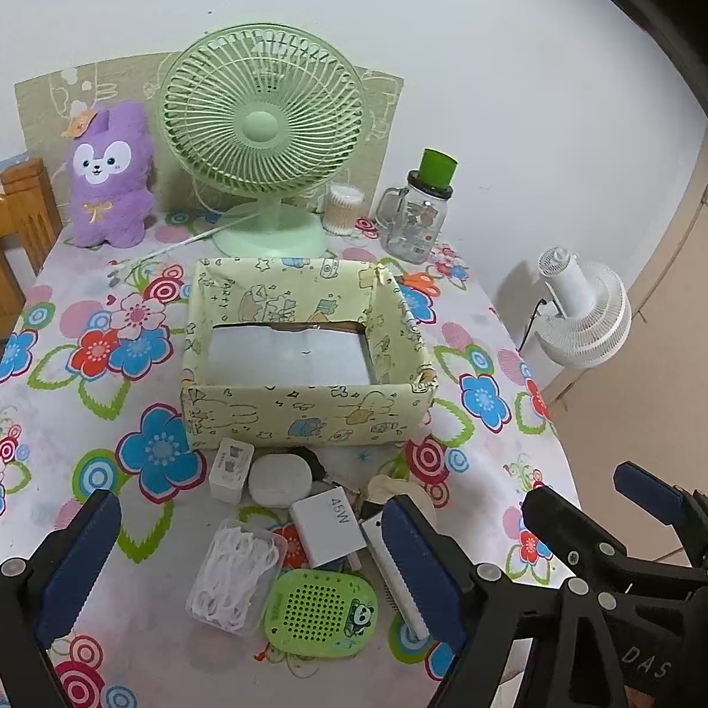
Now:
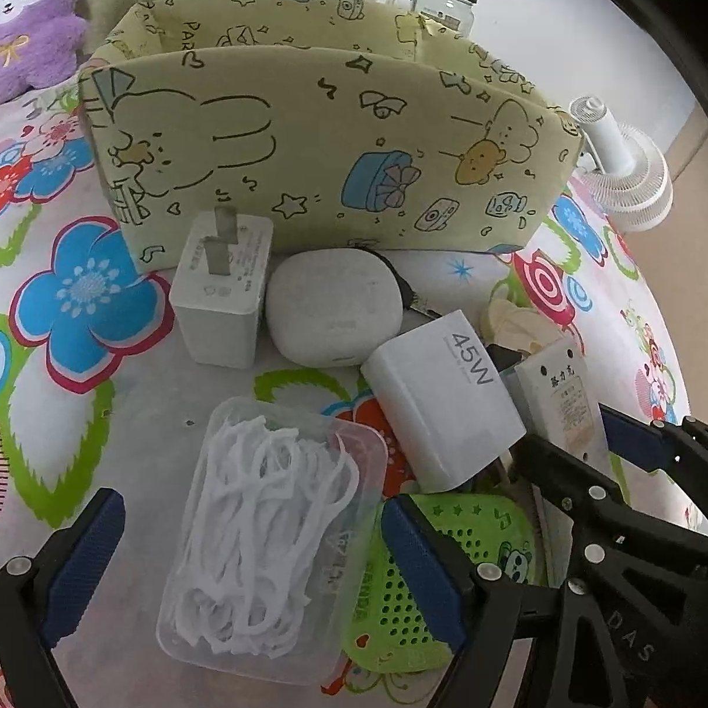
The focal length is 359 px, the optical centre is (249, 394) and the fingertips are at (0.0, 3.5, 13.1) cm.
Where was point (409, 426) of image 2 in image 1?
[304, 539]
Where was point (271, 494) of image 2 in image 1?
[239, 556]
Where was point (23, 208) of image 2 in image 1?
[117, 379]
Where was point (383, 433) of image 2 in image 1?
[294, 540]
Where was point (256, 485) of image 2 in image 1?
[234, 552]
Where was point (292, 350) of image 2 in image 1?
[257, 499]
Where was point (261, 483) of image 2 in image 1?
[236, 552]
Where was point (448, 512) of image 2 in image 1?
[322, 579]
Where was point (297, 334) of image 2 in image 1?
[259, 494]
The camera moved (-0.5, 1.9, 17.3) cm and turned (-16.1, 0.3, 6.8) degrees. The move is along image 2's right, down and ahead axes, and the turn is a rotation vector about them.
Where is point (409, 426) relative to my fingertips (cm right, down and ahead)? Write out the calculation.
Same point in image 1: (304, 539)
Lens distortion: small
With the camera's turn undone = (304, 539) rotated by (16.1, -0.3, -6.8) degrees = (308, 424)
Shift in x = 308 - 409 = -101 px
Pixels from centre = 308 - 249 = 59 px
Depth = (focal length × move right - pixels from centre × move ahead) / shift = (359 × (-0.5) - 59 × 17.3) / (-101) = (-179.5 - 1020.7) / (-101) = -1200.2 / (-101) = 11.9 cm
Right of the camera ≈ 5.7 cm
Down from the camera ≈ 1.1 cm
Offset = (right, down, depth) - fingertips = (5.7, 1.1, 11.9) - (0.0, 3.5, 13.1) = (5.7, -2.4, -1.2) cm
If I closed now, would that point be between the fingertips? no
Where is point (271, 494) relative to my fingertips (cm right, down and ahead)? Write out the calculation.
Same point in image 1: (239, 556)
Lens distortion: too large to triangulate
Estimated depth ≈ 11.0 cm
Right of the camera = (x - centre x) × depth / focal length = (271 - 249) × 11.0 / 359 = 0.7 cm
Down from the camera = (y - centre y) × depth / focal length = (494 - 394) × 11.0 / 359 = 3.1 cm
Offset = (right, down, depth) - fingertips = (0.7, 3.1, 11.0) - (0.0, 3.5, 13.1) = (0.7, -0.4, -2.1) cm
If I closed now, would that point be between the fingertips? yes
